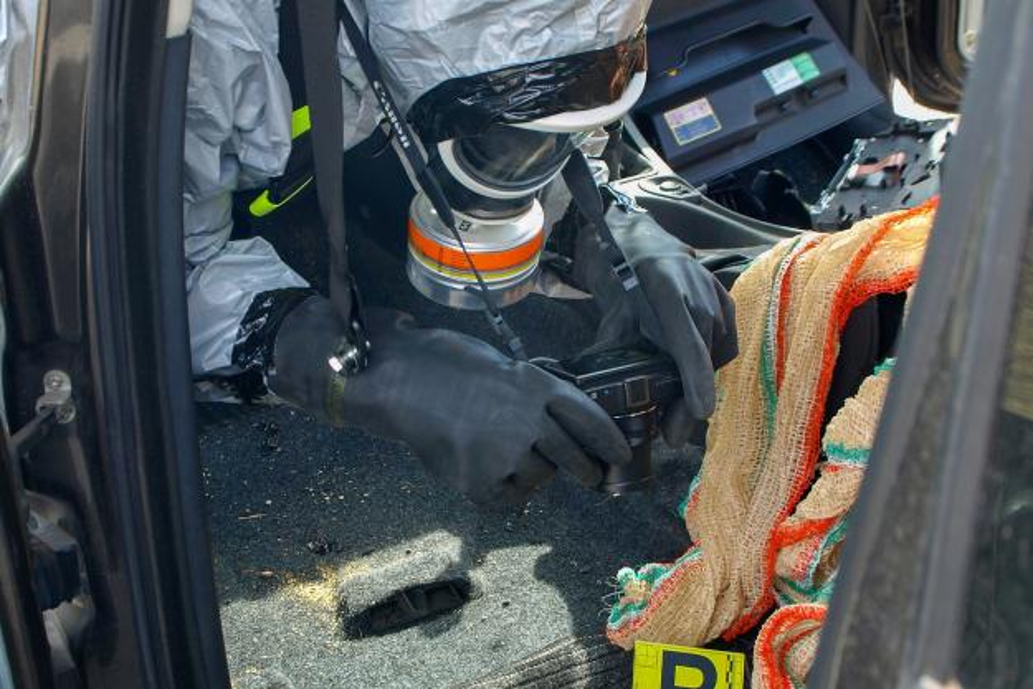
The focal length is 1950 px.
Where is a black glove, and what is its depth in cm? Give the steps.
Pixel: (448, 403)
Edges: (276, 341), (620, 463)
Size in the image = √((620 - 276)² + (463 - 341)²) = 365 px
Actual size ≈ 27.9 cm
Depth = focal length × actual size / size in the image = 1950 × 27.9 / 365 = 149.1 cm
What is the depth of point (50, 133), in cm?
124.9
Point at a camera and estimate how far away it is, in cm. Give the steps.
Pixel: (625, 402)
Edges: (609, 349), (648, 486)
Size in the image = √((648 - 609)² + (486 - 349)²) = 142 px
Actual size ≈ 11.3 cm
Depth = focal length × actual size / size in the image = 1950 × 11.3 / 142 = 155.2 cm
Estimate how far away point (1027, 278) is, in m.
0.955
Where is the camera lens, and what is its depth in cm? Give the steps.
Pixel: (640, 455)
Edges: (622, 494), (648, 408)
Size in the image = √((648 - 622)² + (494 - 408)²) = 90 px
Actual size ≈ 7.1 cm
Depth = focal length × actual size / size in the image = 1950 × 7.1 / 90 = 153.8 cm
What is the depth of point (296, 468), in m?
1.876
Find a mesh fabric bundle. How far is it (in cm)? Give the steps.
Pixel: (772, 445)
Edges: (696, 643), (858, 223)
Size in the image = √((858 - 696)² + (643 - 223)²) = 450 px
Actual size ≈ 37.0 cm
Depth = focal length × actual size / size in the image = 1950 × 37.0 / 450 = 160.3 cm
